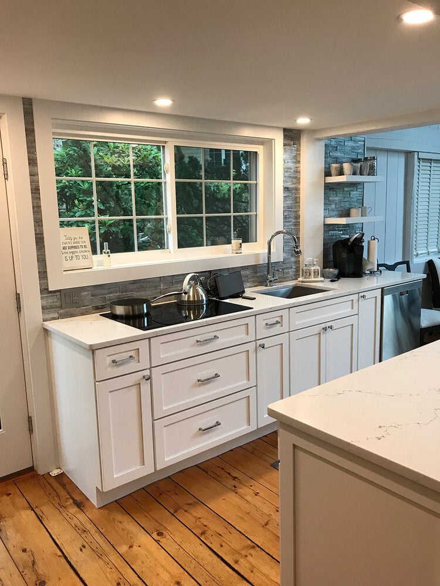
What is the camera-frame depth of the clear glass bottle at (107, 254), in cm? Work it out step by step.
Edge pixels: (105, 242), (107, 266)
Actual size across the line of sight: about 15.5 cm
Apparent size = sqrt((107 - 105)^2 + (266 - 242)^2) = 24 px
Focal length: about 490 px
Distance from the camera = focal length * actual size / apparent size = 490 * 15.5 / 24 = 316.5 cm
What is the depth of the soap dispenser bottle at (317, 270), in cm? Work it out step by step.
Edge pixels: (315, 258), (317, 281)
Actual size across the line of sight: about 18.8 cm
Apparent size = sqrt((317 - 315)^2 + (281 - 258)^2) = 23 px
Distance from the camera = focal length * actual size / apparent size = 490 * 18.8 / 23 = 400.5 cm
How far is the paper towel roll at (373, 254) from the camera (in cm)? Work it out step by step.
Edge pixels: (373, 238), (372, 271)
Actual size across the line of sight: about 29.9 cm
Apparent size = sqrt((373 - 372)^2 + (271 - 238)^2) = 33 px
Distance from the camera = focal length * actual size / apparent size = 490 * 29.9 / 33 = 444.0 cm
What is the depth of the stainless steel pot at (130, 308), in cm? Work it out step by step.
Edge pixels: (110, 308), (150, 307)
Actual size across the line of sight: about 23.5 cm
Apparent size = sqrt((150 - 110)^2 + (308 - 307)^2) = 40 px
Distance from the camera = focal length * actual size / apparent size = 490 * 23.5 / 40 = 287.9 cm
